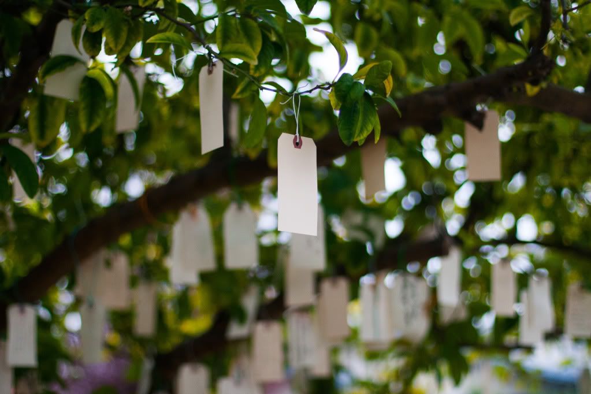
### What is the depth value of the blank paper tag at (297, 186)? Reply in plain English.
It's about 114cm away.

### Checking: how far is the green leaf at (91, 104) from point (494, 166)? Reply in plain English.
Around 60cm, point to point.

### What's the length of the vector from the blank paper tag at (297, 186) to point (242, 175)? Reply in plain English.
Roughly 58cm in a straight line.

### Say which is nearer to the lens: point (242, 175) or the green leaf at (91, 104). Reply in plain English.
It looks like the green leaf at (91, 104) is nearer.

